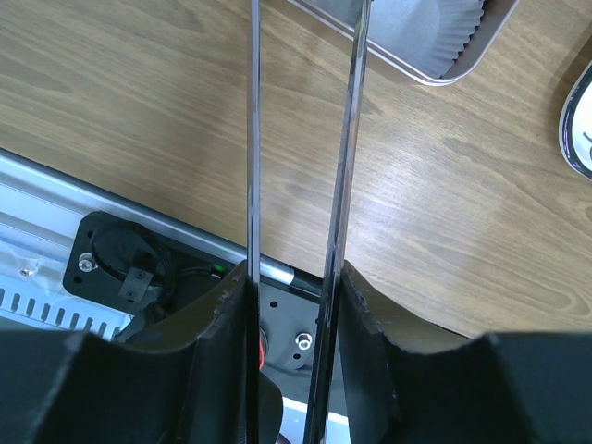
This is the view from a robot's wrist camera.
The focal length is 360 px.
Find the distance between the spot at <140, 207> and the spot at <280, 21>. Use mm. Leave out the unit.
156
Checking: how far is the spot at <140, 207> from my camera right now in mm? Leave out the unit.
258
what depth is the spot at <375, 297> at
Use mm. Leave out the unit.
101
